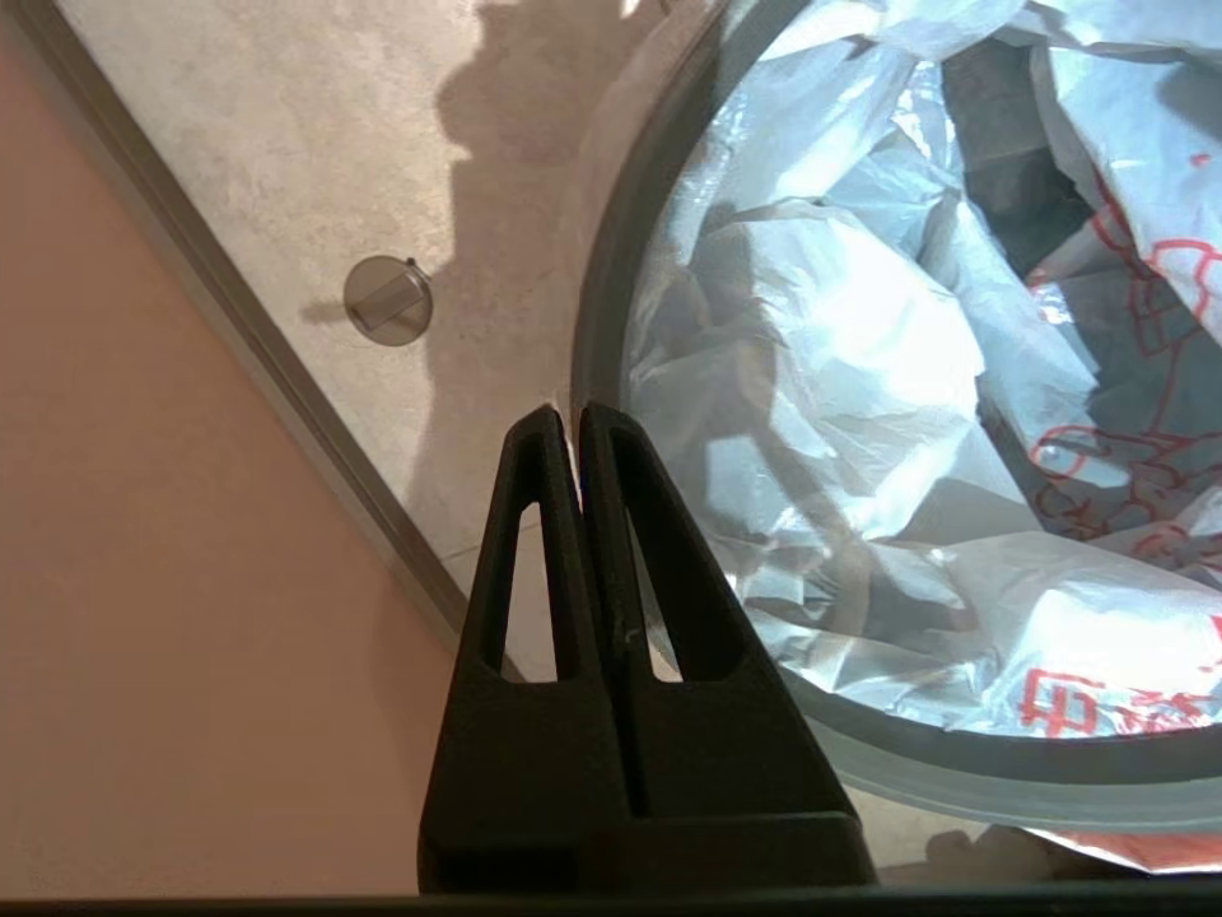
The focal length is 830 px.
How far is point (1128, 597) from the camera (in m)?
0.231
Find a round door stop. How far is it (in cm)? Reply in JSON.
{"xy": [387, 299], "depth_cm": 53.8}
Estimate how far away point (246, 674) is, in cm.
44.2
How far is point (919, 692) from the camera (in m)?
0.239
